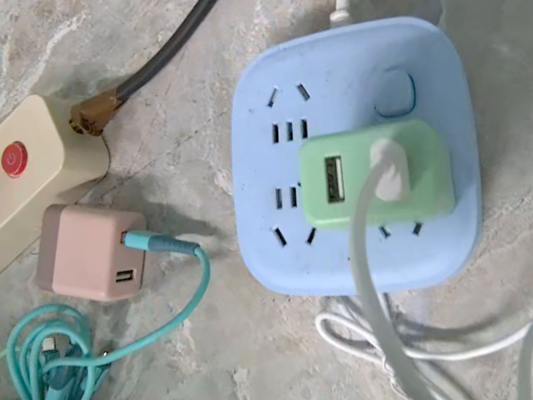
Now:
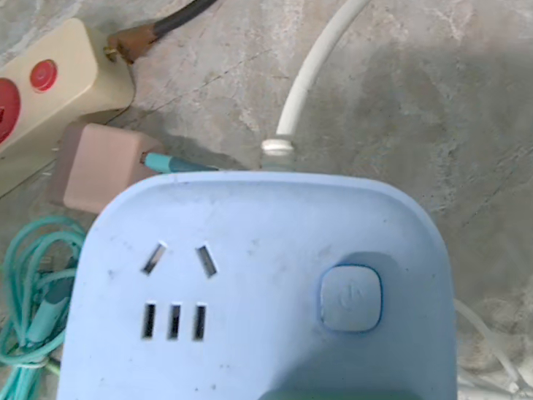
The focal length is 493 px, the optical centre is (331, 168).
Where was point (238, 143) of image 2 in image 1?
[216, 209]
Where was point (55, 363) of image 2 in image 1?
out of view
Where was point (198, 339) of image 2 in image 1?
out of view
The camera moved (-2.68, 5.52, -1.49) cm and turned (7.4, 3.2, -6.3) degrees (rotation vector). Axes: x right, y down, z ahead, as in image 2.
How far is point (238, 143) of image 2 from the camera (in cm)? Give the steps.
Match in image 1: (216, 209)
Lens distortion: small
Corrected for the turn = (216, 209) rotated by (-7.4, -3.2, 6.3) degrees = (177, 260)
Shift in y = 260 - 143 = 117 px
Pixels from centre = 260 - 168 = 92 px
Depth = (focal length * move down - pixels from centre * move ahead) / shift = (493 * 5.52 - 92 * (-1.49)) / 117 = (2721.36 - (-137.08)) / 117 = 2858.44 / 117 = 24.4 cm
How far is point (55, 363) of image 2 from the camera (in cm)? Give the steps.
Match in image 1: out of view, so can't triangulate
Depth by eye ~ 24.8 cm
